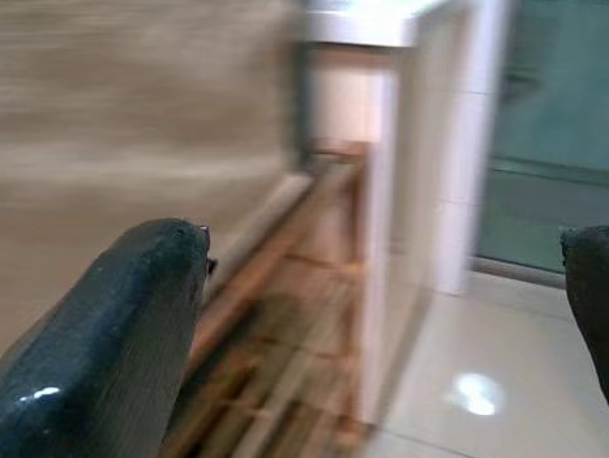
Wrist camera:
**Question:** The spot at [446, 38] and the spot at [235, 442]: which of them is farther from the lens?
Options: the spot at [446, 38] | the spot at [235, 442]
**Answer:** the spot at [446, 38]

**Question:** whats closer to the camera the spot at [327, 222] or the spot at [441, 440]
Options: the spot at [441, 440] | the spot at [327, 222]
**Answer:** the spot at [327, 222]

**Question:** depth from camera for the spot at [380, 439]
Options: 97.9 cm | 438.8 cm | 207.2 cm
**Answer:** 97.9 cm

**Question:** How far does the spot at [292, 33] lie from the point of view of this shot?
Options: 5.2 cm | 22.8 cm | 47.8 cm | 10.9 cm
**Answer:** 47.8 cm

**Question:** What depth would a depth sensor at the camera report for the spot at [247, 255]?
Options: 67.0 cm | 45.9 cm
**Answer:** 45.9 cm

